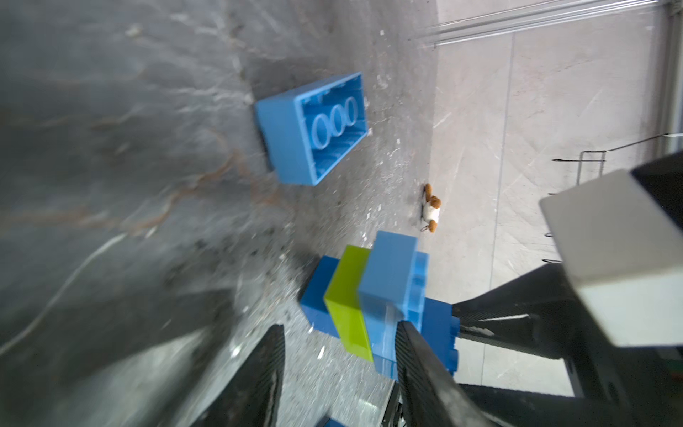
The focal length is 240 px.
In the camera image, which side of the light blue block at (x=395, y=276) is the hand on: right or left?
left

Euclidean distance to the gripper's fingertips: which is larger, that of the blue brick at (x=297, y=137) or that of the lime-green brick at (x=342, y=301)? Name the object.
the blue brick

